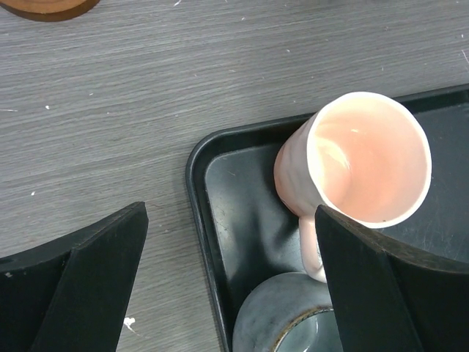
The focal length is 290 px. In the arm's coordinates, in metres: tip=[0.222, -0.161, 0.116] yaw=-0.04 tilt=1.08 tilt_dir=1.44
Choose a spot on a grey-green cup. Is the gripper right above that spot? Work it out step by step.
Grey-green cup: at (286, 315)
Going straight down, the gripper lands at: (211, 218)
Offset right in the image ~ 0.037 m
Offset up in the image ~ -0.059 m
Image right, in the arm's axes = (cos(yaw), sin(yaw)) = (cos(-0.04), sin(-0.04)) = (0.999, -0.040)
Image up, in the arm's axes = (-sin(yaw), cos(yaw)) = (0.040, 0.999)
Move = offset right * image right + offset up * image up = 0.037 * (0.999, -0.040) + (-0.059) * (0.040, 0.999) = (0.035, -0.060) m
Target = tip + move = (0.222, -0.161) + (0.035, -0.060) = (0.257, -0.221) m
Distance to move = sqrt(0.035**2 + (-0.060)**2) = 0.069 m
Lined up (within 0.02 m)? 0.069 >= 0.02, so no
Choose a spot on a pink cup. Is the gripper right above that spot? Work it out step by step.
Pink cup: at (357, 159)
Going straight down, the gripper lands at: (211, 218)
Offset right in the image ~ 0.123 m
Offset up in the image ~ 0.052 m
Image right, in the arm's axes = (cos(yaw), sin(yaw)) = (cos(-0.04), sin(-0.04)) = (0.999, -0.040)
Image up, in the arm's axes = (-sin(yaw), cos(yaw)) = (0.040, 0.999)
Move = offset right * image right + offset up * image up = 0.123 * (0.999, -0.040) + 0.052 * (0.040, 0.999) = (0.125, 0.047) m
Target = tip + move = (0.222, -0.161) + (0.125, 0.047) = (0.347, -0.114) m
Distance to move = sqrt(0.125**2 + 0.047**2) = 0.134 m
Lined up (within 0.02 m)? 0.134 >= 0.02, so no
